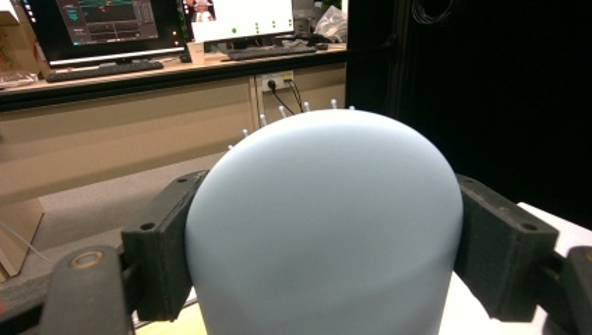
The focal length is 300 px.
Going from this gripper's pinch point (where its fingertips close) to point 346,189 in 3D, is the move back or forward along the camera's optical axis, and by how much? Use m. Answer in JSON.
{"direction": "back", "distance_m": 0.041}

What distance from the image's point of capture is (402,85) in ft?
3.952

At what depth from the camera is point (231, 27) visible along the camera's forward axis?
65.36 inches

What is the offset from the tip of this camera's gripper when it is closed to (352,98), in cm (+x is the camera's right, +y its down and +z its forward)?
(23.4, -30.7, 119.6)

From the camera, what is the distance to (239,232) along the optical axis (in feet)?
0.238

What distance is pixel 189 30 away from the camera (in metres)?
1.572

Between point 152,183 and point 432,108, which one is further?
point 152,183

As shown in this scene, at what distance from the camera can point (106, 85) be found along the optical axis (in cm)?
78.0

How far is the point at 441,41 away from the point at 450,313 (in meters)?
1.062

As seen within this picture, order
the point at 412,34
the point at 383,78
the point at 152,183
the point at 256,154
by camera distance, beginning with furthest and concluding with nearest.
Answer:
the point at 152,183
the point at 383,78
the point at 412,34
the point at 256,154

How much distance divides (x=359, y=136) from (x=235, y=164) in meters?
0.031

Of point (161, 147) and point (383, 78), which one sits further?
point (161, 147)

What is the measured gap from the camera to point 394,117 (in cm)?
128.2

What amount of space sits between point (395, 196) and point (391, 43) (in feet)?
4.121

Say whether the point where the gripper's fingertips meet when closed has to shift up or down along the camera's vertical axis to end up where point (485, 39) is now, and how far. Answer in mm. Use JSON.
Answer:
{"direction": "up", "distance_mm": 419}

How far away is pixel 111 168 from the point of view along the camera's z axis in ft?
4.418

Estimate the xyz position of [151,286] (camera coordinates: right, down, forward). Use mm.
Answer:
(-34, 28, 71)

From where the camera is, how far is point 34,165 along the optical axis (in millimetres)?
1207

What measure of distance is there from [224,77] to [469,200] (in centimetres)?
92.7

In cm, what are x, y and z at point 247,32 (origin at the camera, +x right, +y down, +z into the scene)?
(-27.4, -76.6, 171.3)

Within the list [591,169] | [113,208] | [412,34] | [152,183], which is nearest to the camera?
[591,169]

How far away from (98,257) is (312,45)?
6.301 ft

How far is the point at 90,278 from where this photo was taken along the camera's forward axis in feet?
0.186

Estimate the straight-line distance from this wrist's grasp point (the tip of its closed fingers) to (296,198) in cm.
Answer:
4.3

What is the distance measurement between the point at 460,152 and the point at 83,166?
60.50 inches

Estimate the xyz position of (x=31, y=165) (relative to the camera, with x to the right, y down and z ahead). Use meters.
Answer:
(-1.059, -0.009, 1.202)
